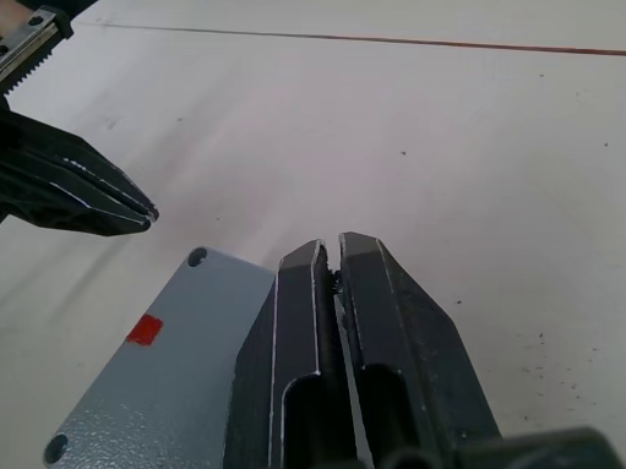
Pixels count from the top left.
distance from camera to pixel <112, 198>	6.2 in.
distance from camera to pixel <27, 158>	6.1 in.
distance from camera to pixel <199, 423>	4.2 in.
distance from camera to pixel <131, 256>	8.8 in.
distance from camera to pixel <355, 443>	2.6 in.
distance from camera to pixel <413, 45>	10.6 in.
